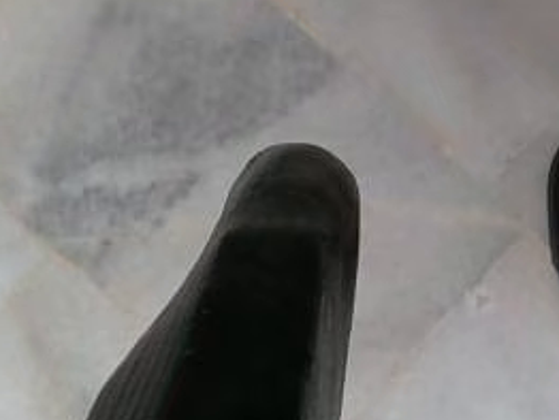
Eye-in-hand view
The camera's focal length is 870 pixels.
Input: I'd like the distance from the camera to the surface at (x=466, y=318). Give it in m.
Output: 0.638
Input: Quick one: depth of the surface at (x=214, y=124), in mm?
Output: 664
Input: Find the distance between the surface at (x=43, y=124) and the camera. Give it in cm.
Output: 69.4
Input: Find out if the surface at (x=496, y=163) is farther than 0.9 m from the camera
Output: No
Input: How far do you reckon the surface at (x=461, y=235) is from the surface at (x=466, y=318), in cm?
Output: 6.2
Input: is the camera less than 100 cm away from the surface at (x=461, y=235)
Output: Yes
